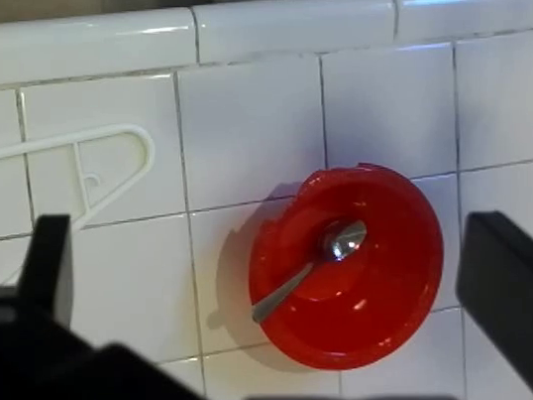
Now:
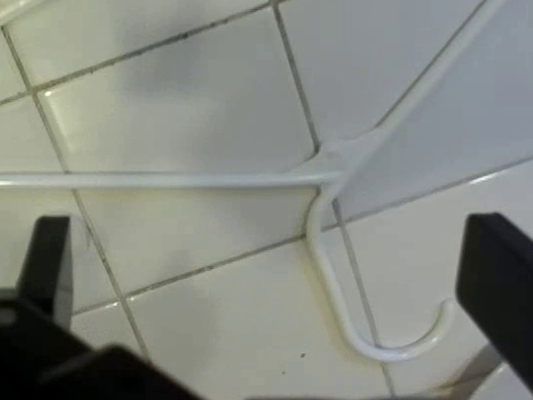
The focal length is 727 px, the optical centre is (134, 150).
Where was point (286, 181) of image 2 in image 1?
out of view
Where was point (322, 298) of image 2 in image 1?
out of view
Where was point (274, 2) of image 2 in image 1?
out of view
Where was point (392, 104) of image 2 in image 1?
out of view
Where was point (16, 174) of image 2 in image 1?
out of view
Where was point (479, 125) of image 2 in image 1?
out of view
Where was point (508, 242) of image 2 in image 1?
on the gripper
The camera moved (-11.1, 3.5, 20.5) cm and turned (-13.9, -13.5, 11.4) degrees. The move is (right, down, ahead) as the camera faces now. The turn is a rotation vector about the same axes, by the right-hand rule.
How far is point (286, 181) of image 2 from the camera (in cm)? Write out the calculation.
In image 1: out of view, so can't triangulate
Estimated depth ≈ 33.4 cm
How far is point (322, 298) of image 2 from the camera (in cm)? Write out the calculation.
In image 1: out of view, so can't triangulate
Estimated depth ≈ 35.8 cm
